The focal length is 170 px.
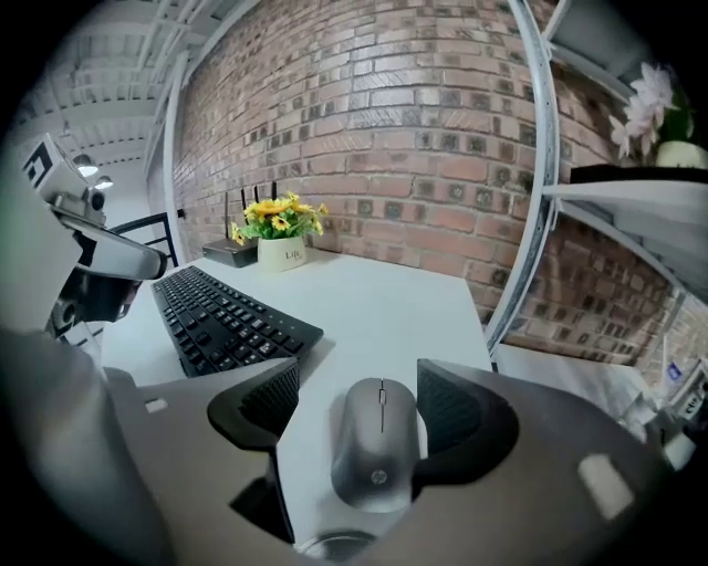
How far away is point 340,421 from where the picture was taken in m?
0.119

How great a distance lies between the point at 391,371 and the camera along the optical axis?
0.552ft

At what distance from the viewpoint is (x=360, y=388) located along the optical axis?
0.390 ft

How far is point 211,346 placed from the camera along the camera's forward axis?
14.1 cm

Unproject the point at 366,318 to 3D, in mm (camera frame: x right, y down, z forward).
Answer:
(15, 60, 251)

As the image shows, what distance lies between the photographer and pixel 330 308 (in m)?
0.269

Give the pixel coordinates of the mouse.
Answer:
(378, 442)

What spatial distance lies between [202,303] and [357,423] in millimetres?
265

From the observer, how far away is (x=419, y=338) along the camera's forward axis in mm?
215

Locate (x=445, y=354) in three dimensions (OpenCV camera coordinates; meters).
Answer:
(0.112, 0.095, 0.188)

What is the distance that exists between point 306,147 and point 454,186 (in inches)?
17.64

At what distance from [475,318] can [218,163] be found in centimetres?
126.1

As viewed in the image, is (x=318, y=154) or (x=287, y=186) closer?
(x=318, y=154)

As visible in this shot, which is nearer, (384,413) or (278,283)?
(384,413)

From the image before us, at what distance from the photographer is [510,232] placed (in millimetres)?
307

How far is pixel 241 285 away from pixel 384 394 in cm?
34.4

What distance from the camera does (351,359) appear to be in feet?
0.597

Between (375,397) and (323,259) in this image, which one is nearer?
(375,397)
